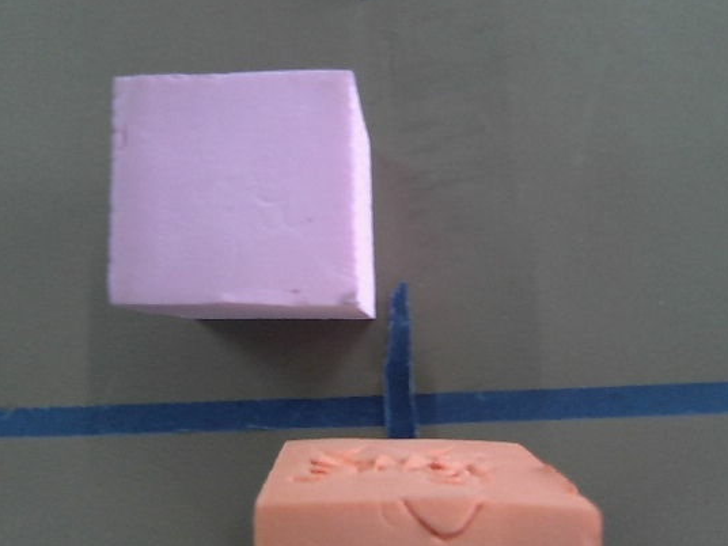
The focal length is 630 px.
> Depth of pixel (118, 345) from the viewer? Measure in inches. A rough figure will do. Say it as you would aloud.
eight inches
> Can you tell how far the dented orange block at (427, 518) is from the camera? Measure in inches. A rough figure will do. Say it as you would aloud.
five inches
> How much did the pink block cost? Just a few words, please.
Can't tell from the photo.
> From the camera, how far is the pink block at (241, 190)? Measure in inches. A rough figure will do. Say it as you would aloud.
six inches
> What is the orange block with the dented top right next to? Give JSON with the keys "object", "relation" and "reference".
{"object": "orange block", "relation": "next to", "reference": "blue tape"}
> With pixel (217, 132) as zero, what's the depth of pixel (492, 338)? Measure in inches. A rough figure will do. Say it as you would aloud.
two inches
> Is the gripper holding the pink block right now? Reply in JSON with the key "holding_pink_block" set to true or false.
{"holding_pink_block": false}
